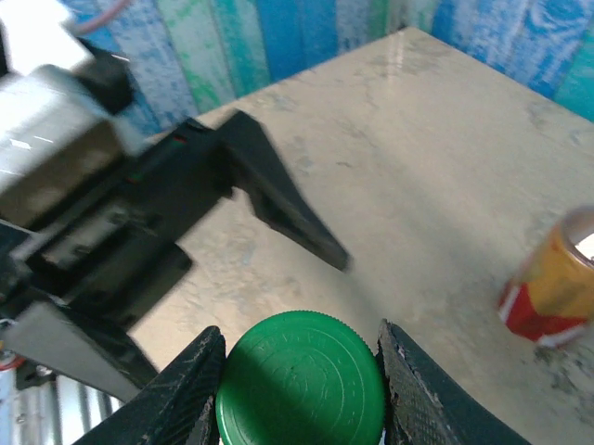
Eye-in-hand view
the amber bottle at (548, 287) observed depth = 291 mm
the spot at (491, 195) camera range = 468 mm
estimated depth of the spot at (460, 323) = 377 mm
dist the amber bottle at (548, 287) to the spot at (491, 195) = 203 mm
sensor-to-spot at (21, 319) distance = 131 mm
